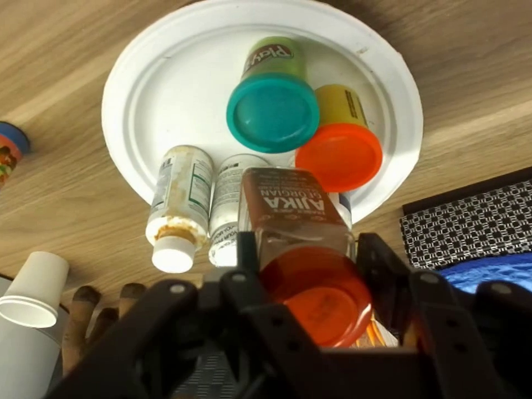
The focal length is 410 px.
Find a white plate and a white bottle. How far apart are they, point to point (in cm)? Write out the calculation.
White plate: pixel (175, 73), depth ~ 26.5 cm
White bottle: pixel (178, 222), depth ~ 26.5 cm
Gap in the image plane ~ 9.7 cm
Depth gap = 26.5 - 26.5 = 0.0 cm
Distance = sqrt(gap in the image plane**2 + depth gap**2) = sqrt(9.7**2 + 0.0**2) = 9.7 cm
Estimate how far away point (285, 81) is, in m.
0.201
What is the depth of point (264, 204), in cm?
18.1
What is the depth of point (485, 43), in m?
0.237
